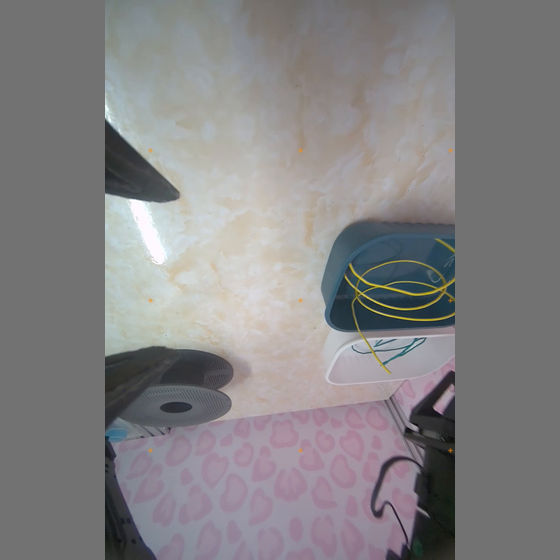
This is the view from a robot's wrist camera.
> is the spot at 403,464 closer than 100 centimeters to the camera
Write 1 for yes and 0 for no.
1
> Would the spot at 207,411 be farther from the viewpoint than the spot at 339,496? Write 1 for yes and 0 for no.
0
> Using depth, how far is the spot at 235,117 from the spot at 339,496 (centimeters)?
88.1 centimeters
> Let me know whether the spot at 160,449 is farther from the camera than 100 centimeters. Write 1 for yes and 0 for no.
0
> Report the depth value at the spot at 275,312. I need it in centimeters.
34.9 centimeters
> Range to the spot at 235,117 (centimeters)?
18.2 centimeters
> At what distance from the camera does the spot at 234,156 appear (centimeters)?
20.1 centimeters
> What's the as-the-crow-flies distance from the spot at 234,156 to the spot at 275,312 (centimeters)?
24.3 centimeters
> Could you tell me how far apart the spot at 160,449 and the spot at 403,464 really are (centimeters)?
70.9 centimeters
